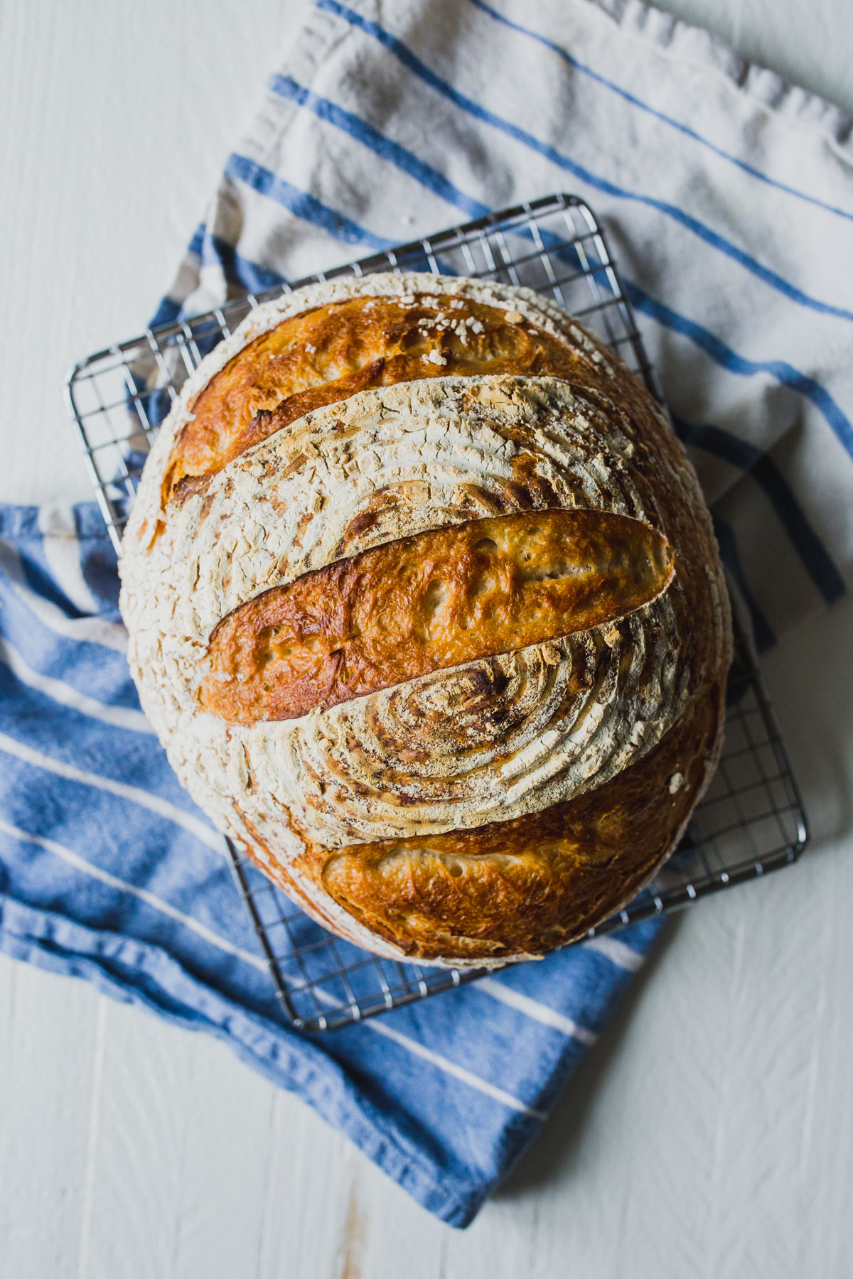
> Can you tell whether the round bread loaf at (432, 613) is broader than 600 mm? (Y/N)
N.
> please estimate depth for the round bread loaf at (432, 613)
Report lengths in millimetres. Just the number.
486
